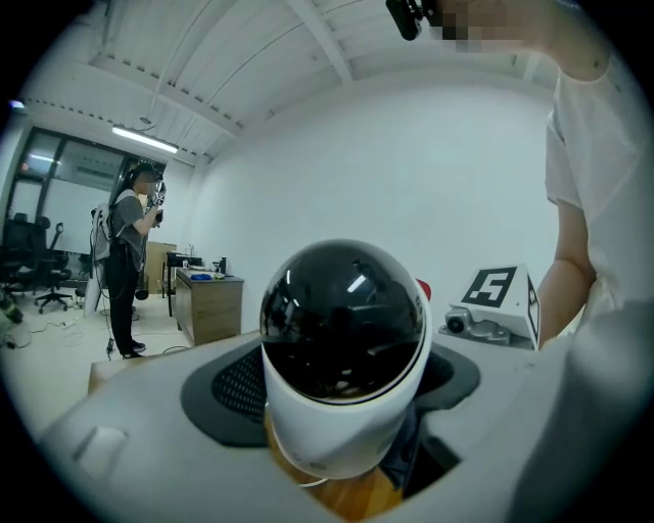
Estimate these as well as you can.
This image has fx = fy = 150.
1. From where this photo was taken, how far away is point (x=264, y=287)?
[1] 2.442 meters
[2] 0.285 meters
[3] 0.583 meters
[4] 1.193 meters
[4] 1.193 meters
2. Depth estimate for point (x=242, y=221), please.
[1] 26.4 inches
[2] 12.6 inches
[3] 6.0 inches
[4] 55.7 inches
[4] 55.7 inches
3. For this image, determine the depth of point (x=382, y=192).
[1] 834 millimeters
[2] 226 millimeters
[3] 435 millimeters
[1] 834 millimeters
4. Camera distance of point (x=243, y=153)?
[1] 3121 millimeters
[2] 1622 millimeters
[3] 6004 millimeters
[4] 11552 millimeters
[2] 1622 millimeters
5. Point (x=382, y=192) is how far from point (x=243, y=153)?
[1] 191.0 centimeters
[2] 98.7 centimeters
[1] 191.0 centimeters
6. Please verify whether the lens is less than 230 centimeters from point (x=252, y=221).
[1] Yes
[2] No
[1] Yes
